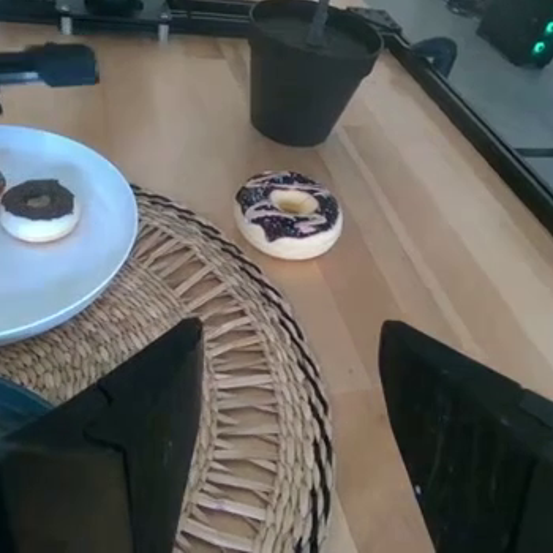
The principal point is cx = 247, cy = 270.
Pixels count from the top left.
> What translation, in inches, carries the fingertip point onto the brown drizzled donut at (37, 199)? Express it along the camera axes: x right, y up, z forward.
(-5.8, 2.5, 9.0)
